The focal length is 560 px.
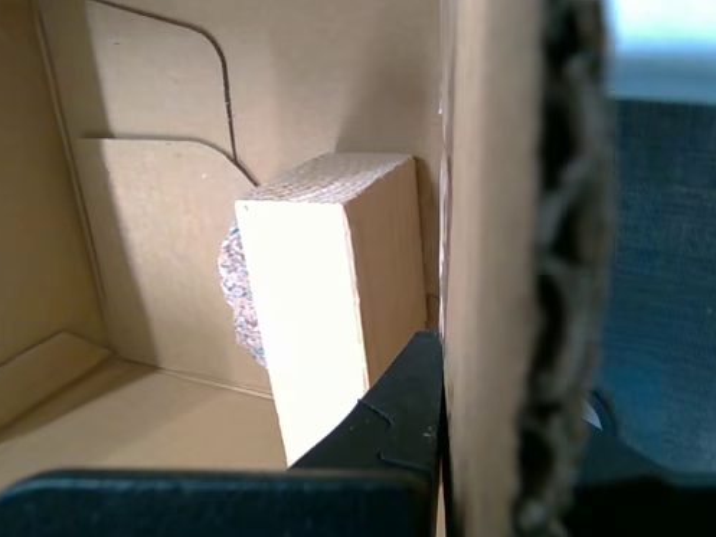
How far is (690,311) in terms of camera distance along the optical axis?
0.626 ft

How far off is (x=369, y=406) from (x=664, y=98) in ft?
0.550

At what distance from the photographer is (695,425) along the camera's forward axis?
197 mm

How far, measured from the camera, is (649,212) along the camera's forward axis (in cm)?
19.1

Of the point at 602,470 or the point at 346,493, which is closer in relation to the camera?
the point at 346,493

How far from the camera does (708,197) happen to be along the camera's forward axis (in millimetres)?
182

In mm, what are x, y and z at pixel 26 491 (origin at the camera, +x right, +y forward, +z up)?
(-21, 37, -14)

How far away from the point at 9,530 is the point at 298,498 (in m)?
0.019

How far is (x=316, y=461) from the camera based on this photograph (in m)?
0.061

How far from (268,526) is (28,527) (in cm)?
1.5

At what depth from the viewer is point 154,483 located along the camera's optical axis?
0.118 feet

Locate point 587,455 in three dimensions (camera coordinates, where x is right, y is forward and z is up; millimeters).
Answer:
(25, 60, -21)

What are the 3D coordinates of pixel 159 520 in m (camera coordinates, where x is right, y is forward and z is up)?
(-0.013, 0.037, -0.016)

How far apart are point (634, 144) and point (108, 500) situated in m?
0.199

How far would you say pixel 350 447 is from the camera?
0.064 meters

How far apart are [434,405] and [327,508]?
40mm

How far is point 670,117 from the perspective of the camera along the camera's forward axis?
18.3cm

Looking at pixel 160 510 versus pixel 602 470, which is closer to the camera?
pixel 160 510

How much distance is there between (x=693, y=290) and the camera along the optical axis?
18.9cm

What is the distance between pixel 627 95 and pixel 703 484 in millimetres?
185
